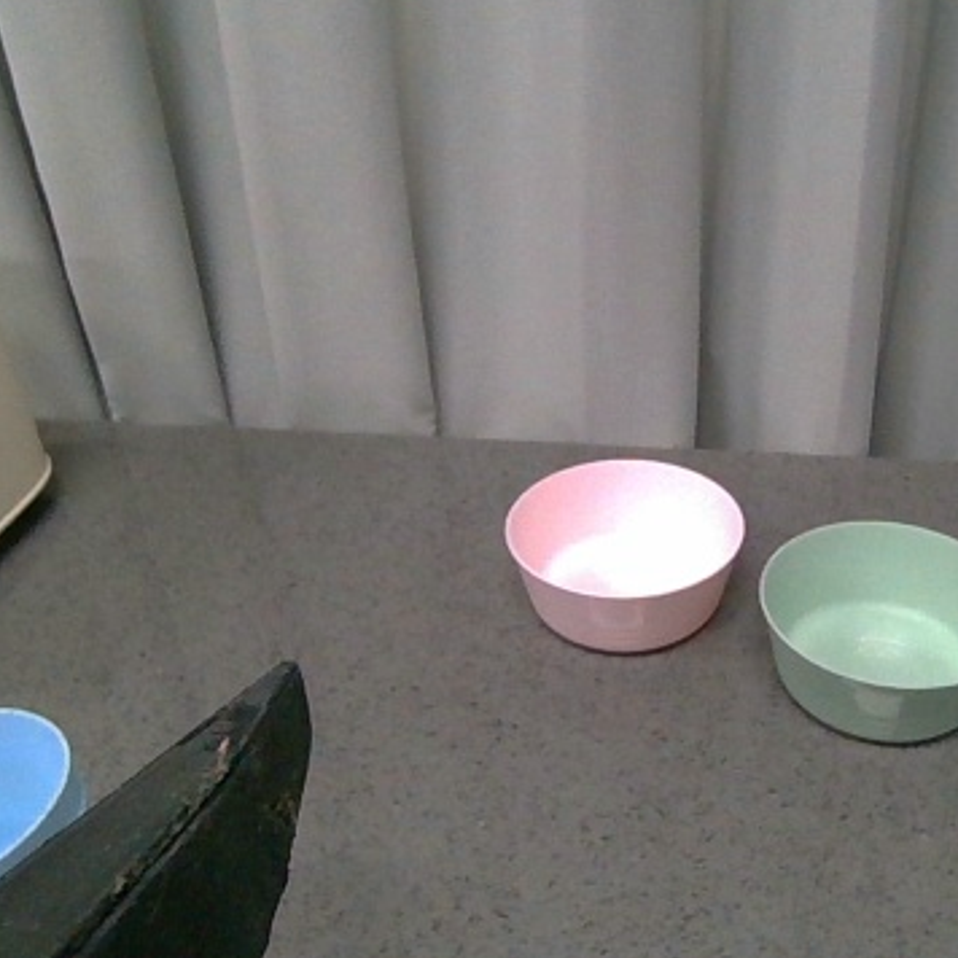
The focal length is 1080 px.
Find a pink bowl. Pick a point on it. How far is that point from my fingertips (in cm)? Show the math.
Where the fingertips would meet: at (723, 692), depth ≈ 10.0 cm
Pink bowl: at (622, 547), depth ≈ 59.6 cm
Forward = object depth - fingertip depth = 59.6 - 10.0 = 49.6 cm
Right of the fingertips ≈ -1.7 cm
Down from the fingertips ≈ 3.1 cm
Distance = sqrt(forward^2 + right^2 + down^2) = sqrt(49.6^2 + (-1.7)^2 + 3.1^2) = 49.7 cm
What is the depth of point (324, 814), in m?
0.440
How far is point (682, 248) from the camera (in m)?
0.644
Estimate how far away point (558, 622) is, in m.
0.521
